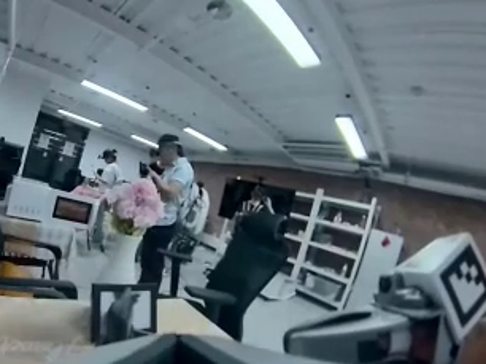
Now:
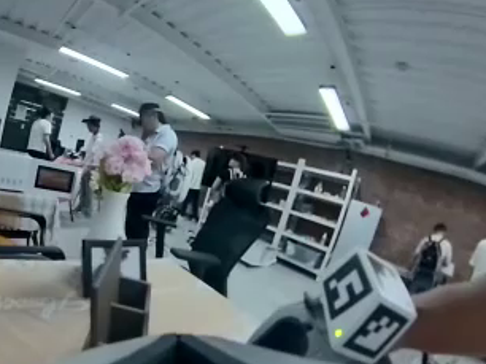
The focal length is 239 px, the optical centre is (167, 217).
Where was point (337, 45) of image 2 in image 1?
[351, 73]
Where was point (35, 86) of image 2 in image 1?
[58, 116]
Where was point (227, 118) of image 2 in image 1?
[244, 149]
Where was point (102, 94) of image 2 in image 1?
[122, 126]
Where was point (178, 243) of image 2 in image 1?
[193, 279]
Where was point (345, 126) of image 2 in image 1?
[362, 154]
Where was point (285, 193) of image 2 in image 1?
[303, 223]
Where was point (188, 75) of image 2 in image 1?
[205, 107]
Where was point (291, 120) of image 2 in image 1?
[308, 149]
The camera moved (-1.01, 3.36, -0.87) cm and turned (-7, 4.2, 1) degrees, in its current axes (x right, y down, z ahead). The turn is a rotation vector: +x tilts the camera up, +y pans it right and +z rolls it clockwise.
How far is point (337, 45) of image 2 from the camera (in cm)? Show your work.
Match in image 1: (351, 73)
Lens distortion: too large to triangulate
Depth by eye: about 170.8 cm
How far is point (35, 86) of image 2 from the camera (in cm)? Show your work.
Match in image 1: (58, 116)
Lens distortion: too large to triangulate
Depth by eye: about 428.2 cm
